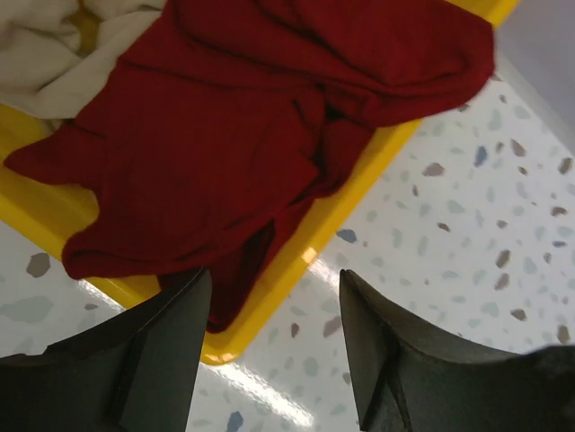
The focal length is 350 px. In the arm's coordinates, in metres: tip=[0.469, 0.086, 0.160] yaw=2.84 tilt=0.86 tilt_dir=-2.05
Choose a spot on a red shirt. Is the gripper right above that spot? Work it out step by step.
Red shirt: pixel (234, 126)
Going straight down, the gripper lands at: (248, 252)
Error right in the image: about -0.012 m
Error up in the image: about 0.086 m
Image right, in the arm's axes = (cos(yaw), sin(yaw)) = (cos(2.84), sin(2.84)) = (-0.955, 0.297)
Image up, in the arm's axes = (-sin(yaw), cos(yaw)) = (-0.297, -0.955)
Move = error right * image right + error up * image up = -0.012 * (-0.955, 0.297) + 0.086 * (-0.297, -0.955) = (-0.014, -0.086) m
New position = tip + move = (0.469, 0.086) + (-0.014, -0.086) = (0.455, 0.000) m
Distance to move = sqrt((-0.014)^2 + (-0.086)^2) = 0.087 m
Lined up (within 0.02 m)? 0.087 >= 0.02, so no
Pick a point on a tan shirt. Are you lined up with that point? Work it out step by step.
Tan shirt: pixel (49, 40)
Going straight down, the gripper lands at: (248, 252)
Error right in the image: about -0.125 m
Error up in the image: about 0.134 m
Image right, in the arm's axes = (cos(yaw), sin(yaw)) = (cos(2.84), sin(2.84)) = (-0.955, 0.297)
Image up, in the arm's axes = (-sin(yaw), cos(yaw)) = (-0.297, -0.955)
Move = error right * image right + error up * image up = -0.125 * (-0.955, 0.297) + 0.134 * (-0.297, -0.955) = (0.080, -0.165) m
New position = tip + move = (0.469, 0.086) + (0.080, -0.165) = (0.549, -0.079) m
Distance to move = sqrt(0.080^2 + (-0.165)^2) = 0.183 m
Lined up (within 0.02 m)? 0.183 >= 0.02, so no
